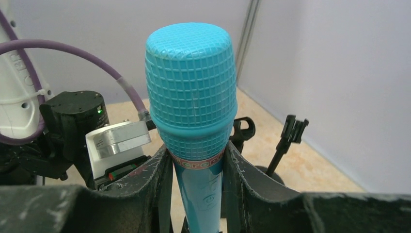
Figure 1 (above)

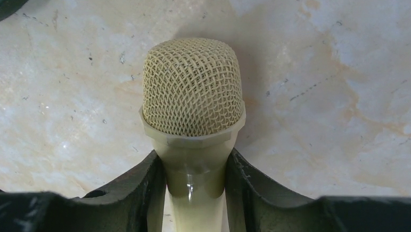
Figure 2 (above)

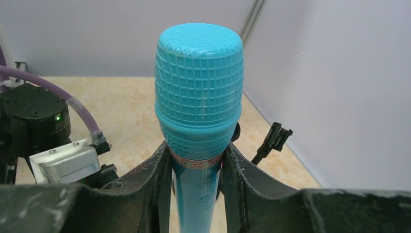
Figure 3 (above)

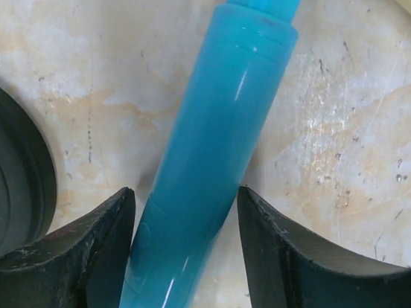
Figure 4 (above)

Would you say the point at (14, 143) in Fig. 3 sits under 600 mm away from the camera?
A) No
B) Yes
B)
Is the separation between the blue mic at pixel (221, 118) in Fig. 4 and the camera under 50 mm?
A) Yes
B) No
B)
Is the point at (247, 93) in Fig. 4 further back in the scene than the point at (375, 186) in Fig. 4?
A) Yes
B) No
B)
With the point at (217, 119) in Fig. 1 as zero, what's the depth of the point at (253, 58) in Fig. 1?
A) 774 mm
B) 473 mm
A)
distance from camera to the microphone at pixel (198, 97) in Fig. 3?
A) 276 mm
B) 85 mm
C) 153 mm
B)
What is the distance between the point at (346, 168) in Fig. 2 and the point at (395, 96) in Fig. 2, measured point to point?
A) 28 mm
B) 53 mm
B)
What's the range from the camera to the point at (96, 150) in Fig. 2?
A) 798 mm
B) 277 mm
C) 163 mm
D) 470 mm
C)
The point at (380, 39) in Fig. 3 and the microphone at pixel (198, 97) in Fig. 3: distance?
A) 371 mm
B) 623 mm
B)
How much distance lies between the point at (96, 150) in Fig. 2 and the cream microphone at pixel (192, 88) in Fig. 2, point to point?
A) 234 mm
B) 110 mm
B)
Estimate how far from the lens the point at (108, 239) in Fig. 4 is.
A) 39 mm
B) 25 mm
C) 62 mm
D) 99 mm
D)
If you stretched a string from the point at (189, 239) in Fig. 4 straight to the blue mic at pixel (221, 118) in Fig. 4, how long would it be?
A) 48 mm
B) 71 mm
A)
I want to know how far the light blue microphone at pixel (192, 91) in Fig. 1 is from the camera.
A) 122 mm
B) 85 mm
B)
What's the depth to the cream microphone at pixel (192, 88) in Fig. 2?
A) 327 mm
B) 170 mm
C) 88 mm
C)
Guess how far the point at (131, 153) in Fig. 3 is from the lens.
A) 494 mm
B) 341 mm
A)
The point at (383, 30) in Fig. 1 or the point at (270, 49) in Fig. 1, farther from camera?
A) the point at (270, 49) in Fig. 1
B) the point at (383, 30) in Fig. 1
A)
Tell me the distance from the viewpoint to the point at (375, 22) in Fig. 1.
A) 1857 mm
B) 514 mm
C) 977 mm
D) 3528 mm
B)
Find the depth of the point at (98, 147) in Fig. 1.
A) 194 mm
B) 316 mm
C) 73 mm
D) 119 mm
A)
